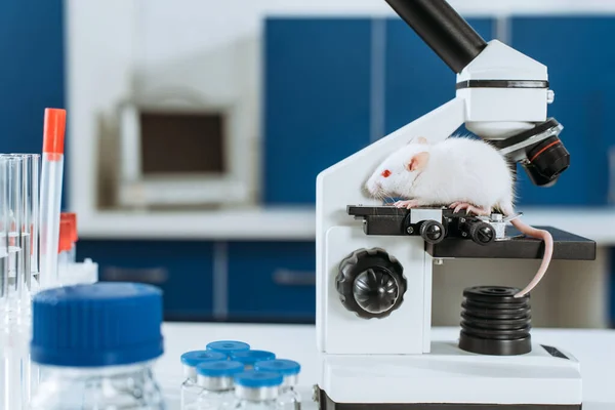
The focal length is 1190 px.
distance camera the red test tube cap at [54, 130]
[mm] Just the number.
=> 572
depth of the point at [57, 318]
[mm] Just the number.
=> 470
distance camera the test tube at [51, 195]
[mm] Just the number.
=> 588
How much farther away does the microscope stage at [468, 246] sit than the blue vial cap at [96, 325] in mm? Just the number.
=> 128
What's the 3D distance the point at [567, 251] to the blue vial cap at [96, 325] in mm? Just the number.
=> 252
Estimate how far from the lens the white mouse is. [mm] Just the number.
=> 609
